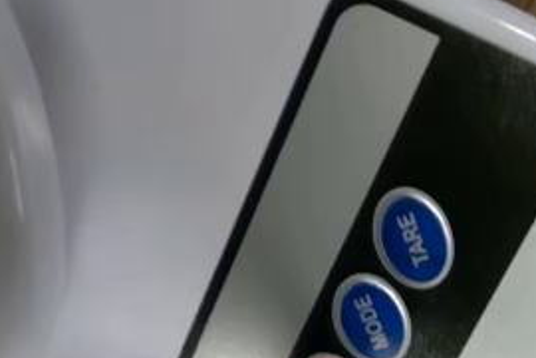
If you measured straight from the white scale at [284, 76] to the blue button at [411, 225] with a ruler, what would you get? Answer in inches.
1.1
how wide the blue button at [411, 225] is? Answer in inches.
0.4
